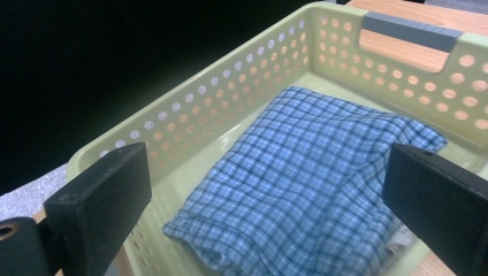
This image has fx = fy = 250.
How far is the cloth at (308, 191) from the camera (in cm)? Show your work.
Physical size ≈ 13.0 cm
Edges: (229, 150), (390, 234)
Size in the image = √((390 − 229)² + (234 − 150)²) = 182 px
Depth = focal length × physical size ÷ size in the image = 250 × 13.0 ÷ 182 = 17.9 cm
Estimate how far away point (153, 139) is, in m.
0.237
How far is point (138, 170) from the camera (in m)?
0.083
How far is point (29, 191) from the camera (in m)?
0.999
